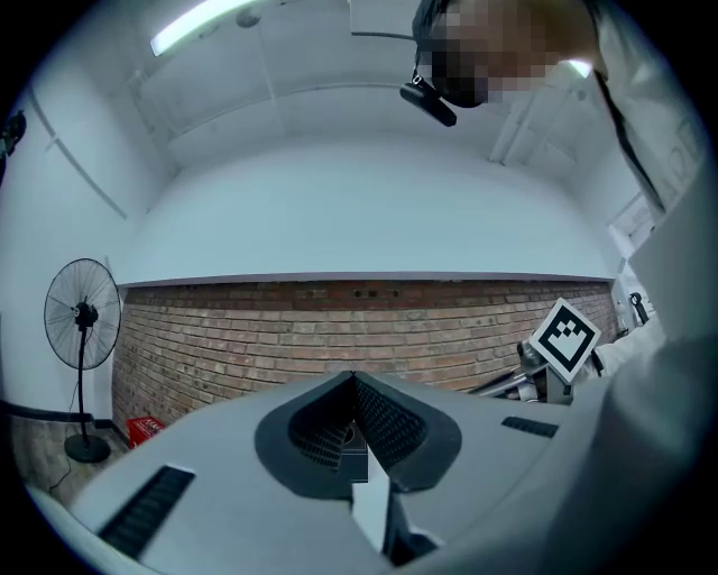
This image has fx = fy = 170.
farther item, the brick wall near (281, 331) vs the spot at pixel (456, 155) = the spot at pixel (456, 155)
